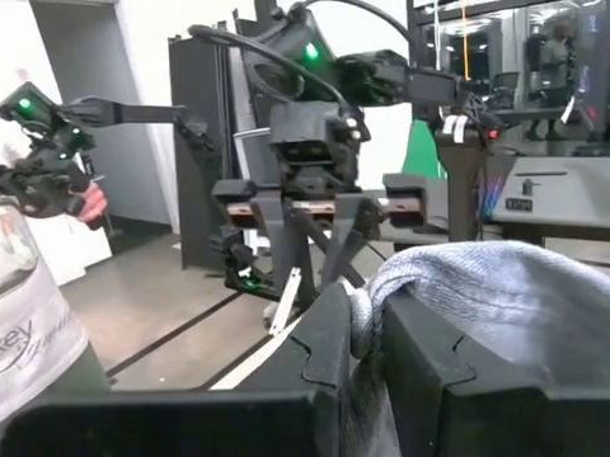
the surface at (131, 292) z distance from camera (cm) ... 313
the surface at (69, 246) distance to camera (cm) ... 345
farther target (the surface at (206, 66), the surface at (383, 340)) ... surface at (206, 66)
